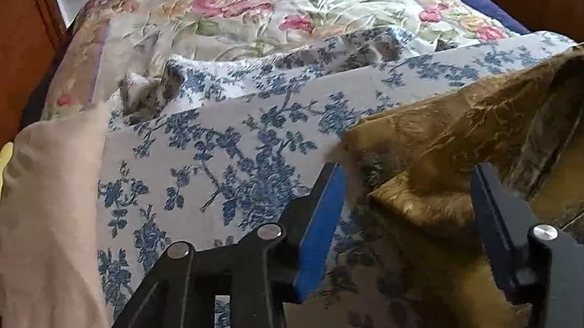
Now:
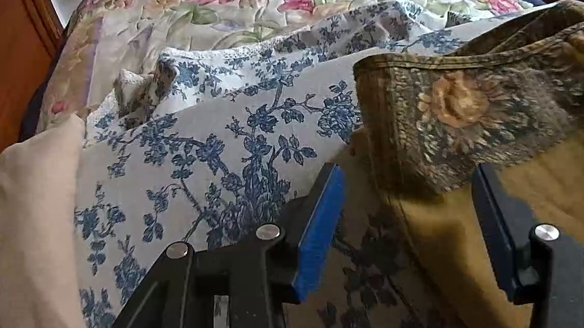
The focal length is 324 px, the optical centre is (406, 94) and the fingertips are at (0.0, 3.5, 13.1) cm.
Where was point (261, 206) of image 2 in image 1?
[270, 184]
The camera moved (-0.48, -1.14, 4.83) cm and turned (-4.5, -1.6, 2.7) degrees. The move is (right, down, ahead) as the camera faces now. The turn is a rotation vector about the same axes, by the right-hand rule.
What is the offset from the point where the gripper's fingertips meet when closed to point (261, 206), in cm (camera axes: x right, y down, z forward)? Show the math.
In image 1: (270, 184)
Lens distortion: noticeable, but triangulation still works here
Corrected for the turn = (270, 184) rotated by (4.5, 1.6, -2.7) degrees = (287, 162)
Shift in y = 162 - 206 = -44 px
Pixels from centre = 162 - 94 = 68 px
Depth = (focal length * move down - pixels from centre * move ahead) / shift = (324 * (-1.14) - 68 * 4.83) / (-44) = (-369.36 - 328.44) / (-44) = -697.8 / (-44) = 15.9 cm
Right of the camera ≈ -8.1 cm
Down from the camera ≈ 6.2 cm
From the fingertips = (right, down, depth) - fingertips = (-8.1, 6.2, 15.9) - (0.0, 3.5, 13.1) = (-8.1, 2.7, 2.8) cm
If I closed now, would that point be between the fingertips? no
